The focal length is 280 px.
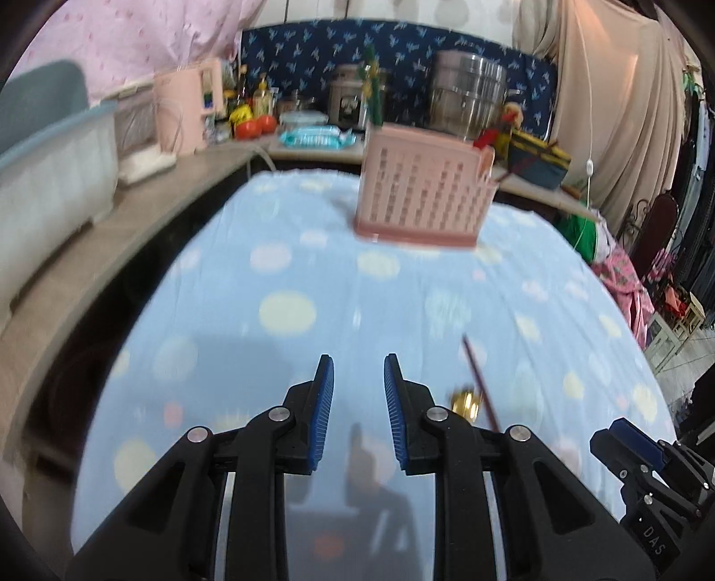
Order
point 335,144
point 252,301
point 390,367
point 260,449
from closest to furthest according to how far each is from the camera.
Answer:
point 260,449, point 390,367, point 252,301, point 335,144

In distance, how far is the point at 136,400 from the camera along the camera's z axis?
0.155 meters

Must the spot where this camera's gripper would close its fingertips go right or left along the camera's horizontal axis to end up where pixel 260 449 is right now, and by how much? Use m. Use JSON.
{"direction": "left", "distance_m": 0.026}

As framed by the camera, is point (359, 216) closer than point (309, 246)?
No

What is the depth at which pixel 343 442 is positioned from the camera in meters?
0.167

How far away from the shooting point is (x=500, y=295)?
299 mm

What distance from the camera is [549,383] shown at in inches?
8.29

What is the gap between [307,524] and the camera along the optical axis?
0.121 metres

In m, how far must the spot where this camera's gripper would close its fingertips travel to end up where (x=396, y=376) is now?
0.032

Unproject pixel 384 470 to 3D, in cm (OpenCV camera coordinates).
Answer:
(1.7, 12.1, 15.4)

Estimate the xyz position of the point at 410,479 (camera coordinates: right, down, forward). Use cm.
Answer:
(3.5, 12.7, 15.0)

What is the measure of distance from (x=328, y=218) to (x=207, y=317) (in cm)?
22.5

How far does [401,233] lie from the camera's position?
0.355m

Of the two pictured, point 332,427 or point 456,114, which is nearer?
point 332,427

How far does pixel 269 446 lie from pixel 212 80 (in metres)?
0.743

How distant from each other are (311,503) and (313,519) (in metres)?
0.012

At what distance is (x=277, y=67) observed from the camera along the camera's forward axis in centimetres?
89.8

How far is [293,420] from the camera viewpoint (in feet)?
0.247

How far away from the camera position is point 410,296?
280mm

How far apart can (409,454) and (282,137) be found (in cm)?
76.4

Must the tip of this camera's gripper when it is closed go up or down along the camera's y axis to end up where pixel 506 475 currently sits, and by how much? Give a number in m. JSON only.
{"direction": "down", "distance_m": 0.018}

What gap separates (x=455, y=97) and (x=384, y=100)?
25.2cm

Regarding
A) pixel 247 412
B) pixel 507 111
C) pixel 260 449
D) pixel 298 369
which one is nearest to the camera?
pixel 260 449

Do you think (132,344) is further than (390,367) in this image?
Yes

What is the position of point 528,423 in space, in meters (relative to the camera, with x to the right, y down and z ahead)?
(0.146, 0.114, 0.181)

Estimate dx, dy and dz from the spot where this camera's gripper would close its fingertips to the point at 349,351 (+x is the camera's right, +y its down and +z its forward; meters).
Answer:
(-0.007, 0.017, 0.094)

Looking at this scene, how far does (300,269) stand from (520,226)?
0.445m
